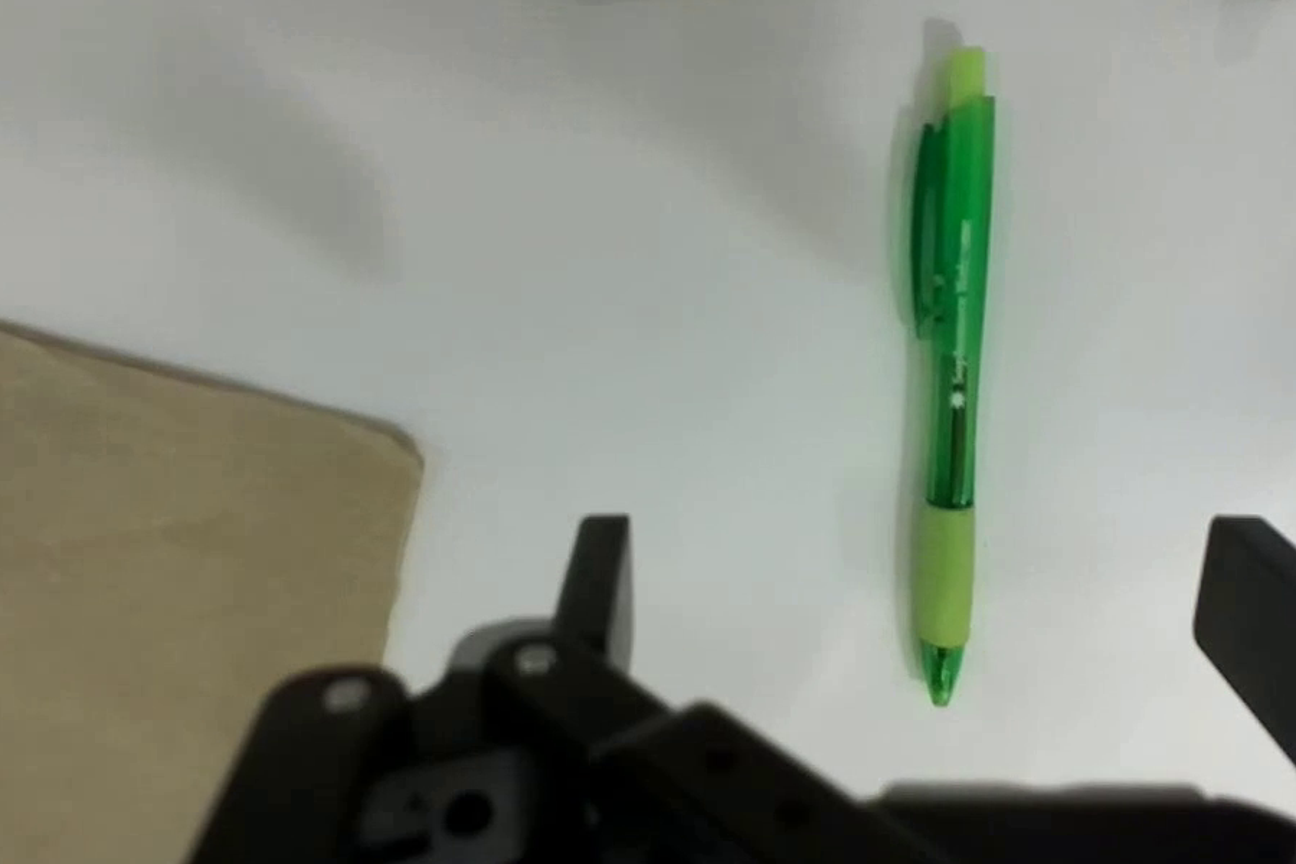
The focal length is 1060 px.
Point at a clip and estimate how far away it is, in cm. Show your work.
Position in the image: (925, 229)
Opposite edges: (920, 339), (930, 124)
Span in the image = sqrt((930 - 920)^2 + (339 - 124)^2) = 215 px
Physical span: about 4.1 cm
Depth = focal length * physical span / span in the image = 1060 * 4.1 / 215 = 20.2 cm
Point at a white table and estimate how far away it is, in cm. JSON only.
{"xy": [677, 272], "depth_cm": 20.9}
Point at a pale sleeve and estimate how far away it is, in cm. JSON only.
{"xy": [946, 576], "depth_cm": 22.6}
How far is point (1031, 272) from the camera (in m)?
0.211
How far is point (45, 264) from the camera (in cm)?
20.1
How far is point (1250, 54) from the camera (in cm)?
19.8
